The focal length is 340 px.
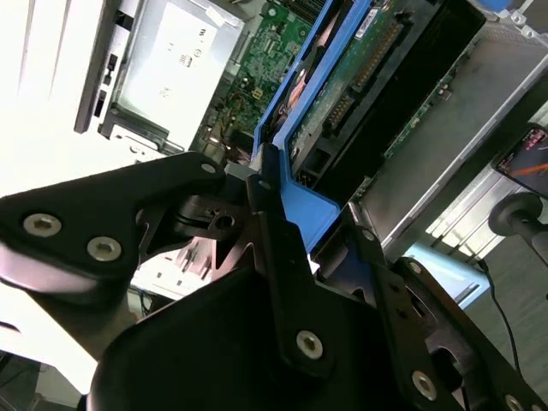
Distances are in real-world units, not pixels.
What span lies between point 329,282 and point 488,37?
16.76 inches

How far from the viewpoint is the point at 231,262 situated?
102 mm

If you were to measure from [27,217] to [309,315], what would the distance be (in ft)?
0.20

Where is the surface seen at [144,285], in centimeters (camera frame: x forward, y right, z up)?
(64.4, -24.6, -15.7)

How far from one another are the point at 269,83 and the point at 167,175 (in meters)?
0.37

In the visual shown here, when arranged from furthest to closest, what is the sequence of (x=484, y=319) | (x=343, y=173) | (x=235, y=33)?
(x=484, y=319) → (x=235, y=33) → (x=343, y=173)

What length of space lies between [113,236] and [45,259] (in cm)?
1.3

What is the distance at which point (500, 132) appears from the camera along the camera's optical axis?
30.6 cm

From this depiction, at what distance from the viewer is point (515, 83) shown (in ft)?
0.99

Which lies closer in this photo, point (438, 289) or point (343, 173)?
point (438, 289)

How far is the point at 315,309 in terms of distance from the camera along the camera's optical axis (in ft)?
0.24

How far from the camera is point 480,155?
0.32 m

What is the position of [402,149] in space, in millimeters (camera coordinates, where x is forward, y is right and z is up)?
(467, 179, 75)

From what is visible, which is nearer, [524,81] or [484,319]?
[524,81]

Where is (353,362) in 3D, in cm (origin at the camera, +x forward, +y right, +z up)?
(7.3, 1.7, -3.4)

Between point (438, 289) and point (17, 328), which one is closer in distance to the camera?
point (17, 328)

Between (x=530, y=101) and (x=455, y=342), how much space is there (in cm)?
28.8

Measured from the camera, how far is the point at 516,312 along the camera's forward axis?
1.89m

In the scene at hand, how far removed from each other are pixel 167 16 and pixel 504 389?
0.31 m

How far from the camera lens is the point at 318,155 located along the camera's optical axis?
0.444ft

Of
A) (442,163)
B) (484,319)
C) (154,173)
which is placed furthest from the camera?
(484,319)

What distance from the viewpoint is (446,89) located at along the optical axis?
1.423ft

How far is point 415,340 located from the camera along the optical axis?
0.263 ft
